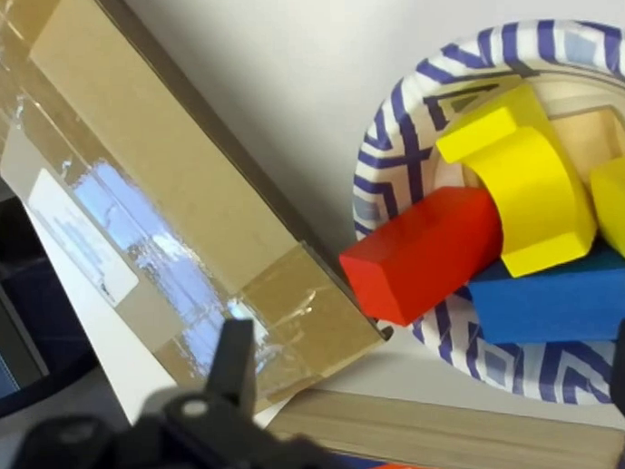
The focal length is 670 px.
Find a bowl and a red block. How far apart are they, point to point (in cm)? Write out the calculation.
Bowl: pixel (502, 43), depth ≈ 21.2 cm
Red block: pixel (424, 251), depth ≈ 24.6 cm
Offset across the image ≈ 6.8 cm
Depth offset = 24.6 - 21.2 = 3.4 cm
Total distance = √(offset across the image² + depth offset²) = √(6.8² + 3.4²) = 7.6 cm
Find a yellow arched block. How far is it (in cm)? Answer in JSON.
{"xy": [538, 193], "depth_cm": 23.6}
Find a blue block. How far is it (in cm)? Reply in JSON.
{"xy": [556, 302], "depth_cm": 24.7}
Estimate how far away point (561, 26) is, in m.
0.201
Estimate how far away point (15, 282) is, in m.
2.194
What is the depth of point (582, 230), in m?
0.235
